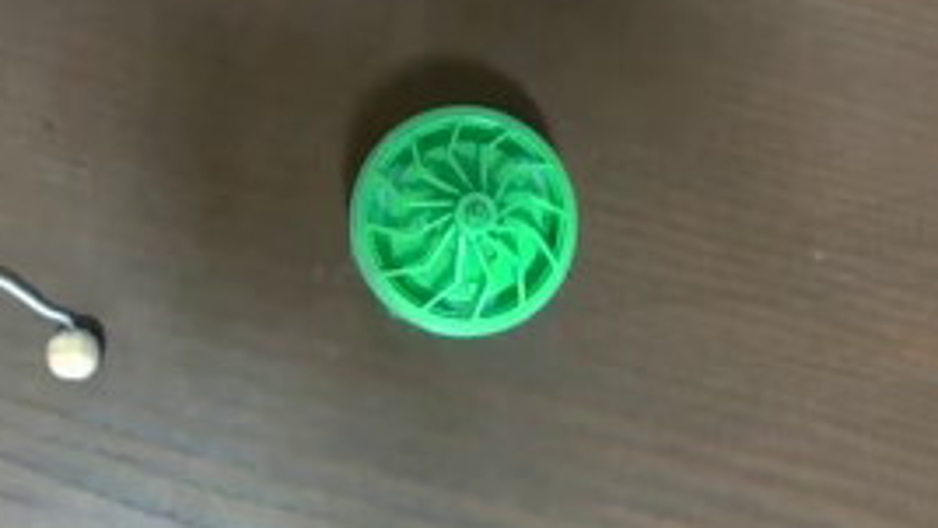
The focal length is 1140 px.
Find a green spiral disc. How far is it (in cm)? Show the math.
Position in the image: (463, 204)
Opposite edges: (463, 106), (463, 337)
Size in the image = 337 - 106 = 231 px
Real size ≈ 5.2 cm
Distance = focal length · real size / size in the image = 1140 · 5.2 / 231 = 25.7 cm
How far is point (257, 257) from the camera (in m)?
0.275
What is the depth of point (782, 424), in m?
0.287
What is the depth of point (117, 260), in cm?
27.2
